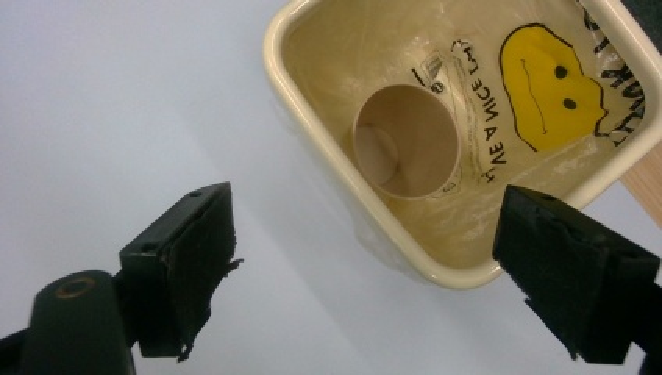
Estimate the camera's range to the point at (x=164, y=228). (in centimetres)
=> The point at (x=164, y=228) sits about 7.0 centimetres away.
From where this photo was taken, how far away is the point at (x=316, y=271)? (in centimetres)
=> Looks like 29.1 centimetres.
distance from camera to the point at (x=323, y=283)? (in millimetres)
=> That's 291 millimetres.
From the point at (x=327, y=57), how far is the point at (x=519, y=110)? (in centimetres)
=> 14.5 centimetres
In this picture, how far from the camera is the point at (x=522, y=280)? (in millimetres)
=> About 84 millimetres.
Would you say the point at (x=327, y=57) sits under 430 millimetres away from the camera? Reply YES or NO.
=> YES
